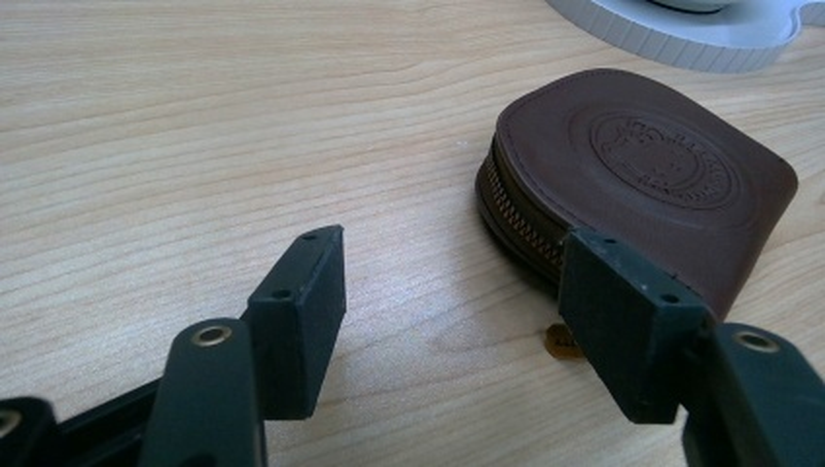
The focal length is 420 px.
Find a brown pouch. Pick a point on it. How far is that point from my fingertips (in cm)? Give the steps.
Where the fingertips would meet: at (450, 258), depth: about 11.2 cm
Brown pouch: at (617, 160), depth: about 13.1 cm
Forward = object depth - fingertip depth = 13.1 - 11.2 = 1.9 cm
Right of the fingertips: about 5.4 cm
Down from the fingertips: about -2.9 cm
Total distance = sqrt(forward^2 + right^2 + down^2) = sqrt(1.9^2 + 5.4^2 + (-2.9)^2) = 6.4 cm
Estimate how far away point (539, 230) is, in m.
0.118
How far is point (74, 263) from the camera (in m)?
0.119
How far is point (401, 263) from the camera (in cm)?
13.5
